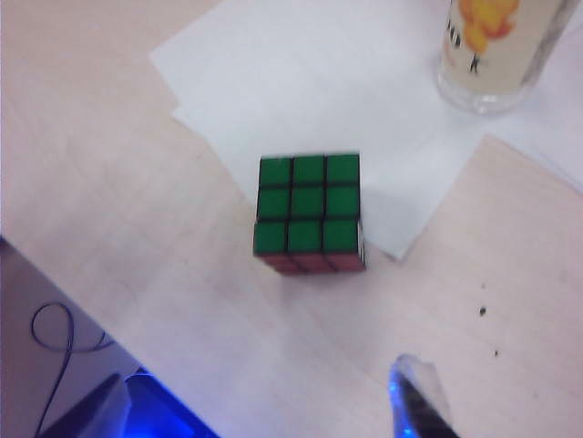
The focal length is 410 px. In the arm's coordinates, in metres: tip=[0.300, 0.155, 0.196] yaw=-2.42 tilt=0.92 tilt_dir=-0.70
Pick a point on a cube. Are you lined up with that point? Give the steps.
Cube: pixel (308, 228)
Going straight down, the gripper lands at: (334, 374)
Error right in the picture ≈ -0.008 m
Error up in the picture ≈ 0.073 m
Picture right, in the arm's axes = (cos(yaw), sin(yaw)) = (cos(-2.42), sin(-2.42)) = (-0.751, -0.661)
Picture up, in the arm's axes = (-sin(yaw), cos(yaw)) = (0.661, -0.751)
Move = error right × picture right + error up × picture up = -0.008 × (-0.751, -0.661) + 0.073 × (0.661, -0.751) = (0.054, -0.050) m
Goal = tip + move = (0.300, 0.155) + (0.054, -0.050) = (0.354, 0.105) m
Distance to move = √(0.054² + (-0.050)²) = 0.074 m
Lined up (within 0.02 m)? 0.074 ≥ 0.02, so no
